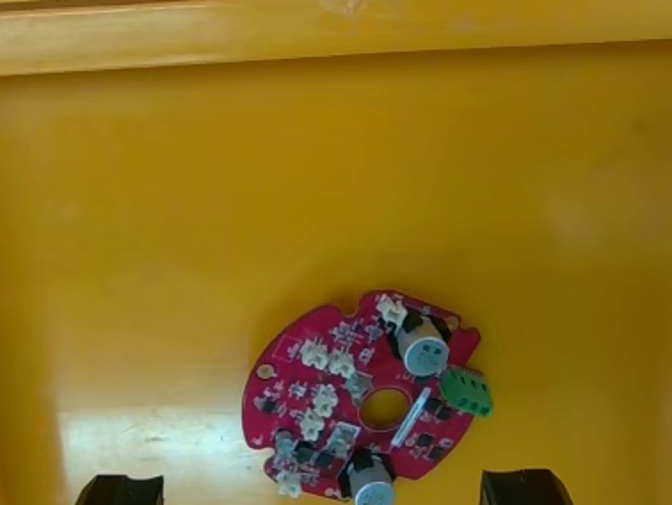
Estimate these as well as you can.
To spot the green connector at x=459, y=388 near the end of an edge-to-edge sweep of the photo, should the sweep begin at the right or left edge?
left
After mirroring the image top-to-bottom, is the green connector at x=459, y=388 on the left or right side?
right
